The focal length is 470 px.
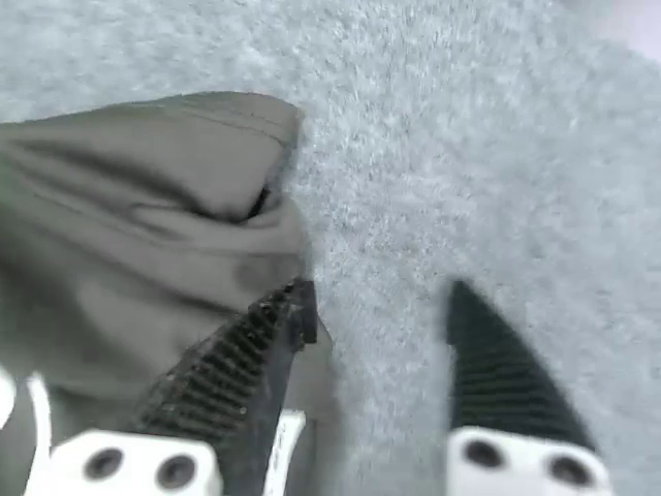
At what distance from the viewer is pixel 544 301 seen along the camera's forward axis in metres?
0.256

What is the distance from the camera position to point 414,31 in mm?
239

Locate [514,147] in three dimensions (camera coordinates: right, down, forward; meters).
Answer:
(0.102, -0.051, 0.254)

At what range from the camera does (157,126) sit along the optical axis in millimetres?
195

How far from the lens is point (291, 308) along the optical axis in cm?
12.0

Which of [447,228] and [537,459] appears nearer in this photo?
[537,459]

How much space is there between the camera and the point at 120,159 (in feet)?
0.624

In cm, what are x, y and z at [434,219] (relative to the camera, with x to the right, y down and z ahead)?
(5.6, -1.1, 24.0)

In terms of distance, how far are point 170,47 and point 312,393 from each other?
0.555 feet

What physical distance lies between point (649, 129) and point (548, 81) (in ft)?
0.243

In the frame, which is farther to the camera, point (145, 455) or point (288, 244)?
point (288, 244)

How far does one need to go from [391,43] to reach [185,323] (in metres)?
0.167

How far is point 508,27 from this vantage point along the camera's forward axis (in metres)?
0.254

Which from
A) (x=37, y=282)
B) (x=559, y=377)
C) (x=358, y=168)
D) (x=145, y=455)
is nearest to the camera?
(x=145, y=455)

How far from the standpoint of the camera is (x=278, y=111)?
0.215 metres

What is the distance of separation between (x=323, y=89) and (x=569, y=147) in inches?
5.65

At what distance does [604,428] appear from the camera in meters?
0.264

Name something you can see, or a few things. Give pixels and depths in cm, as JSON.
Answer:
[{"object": "shirt", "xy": [134, 186], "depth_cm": 19.6}]
